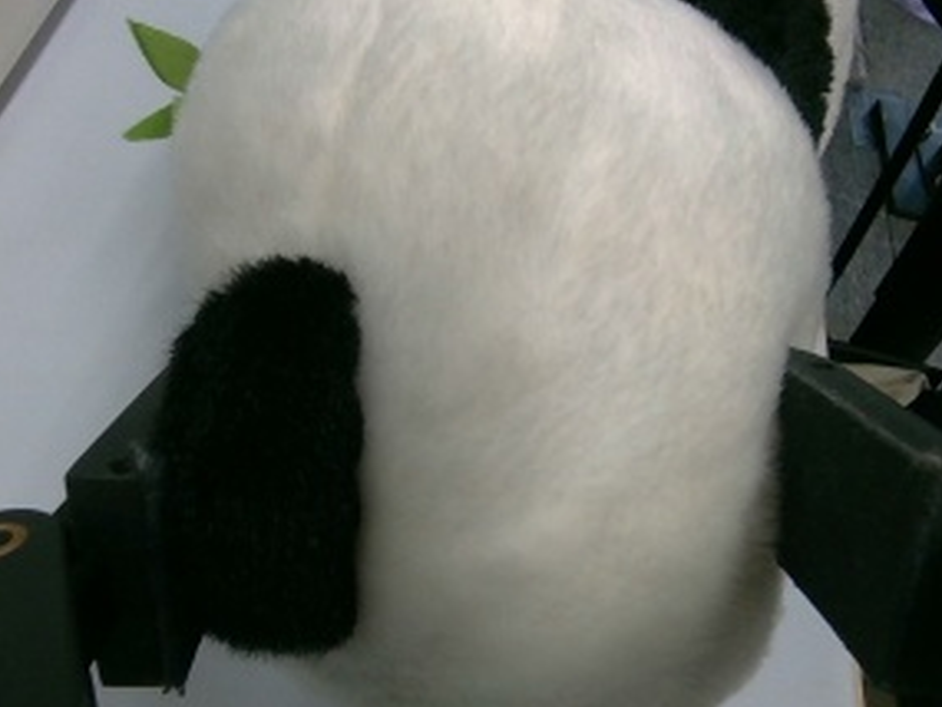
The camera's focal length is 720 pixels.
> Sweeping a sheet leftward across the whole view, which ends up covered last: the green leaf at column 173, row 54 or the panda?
the green leaf
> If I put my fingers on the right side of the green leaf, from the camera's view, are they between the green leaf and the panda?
yes
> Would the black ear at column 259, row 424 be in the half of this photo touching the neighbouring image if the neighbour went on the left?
yes
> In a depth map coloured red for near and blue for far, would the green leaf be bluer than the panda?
yes
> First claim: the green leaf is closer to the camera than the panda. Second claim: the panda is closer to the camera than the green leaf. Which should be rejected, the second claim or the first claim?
the first claim
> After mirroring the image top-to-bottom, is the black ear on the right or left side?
left
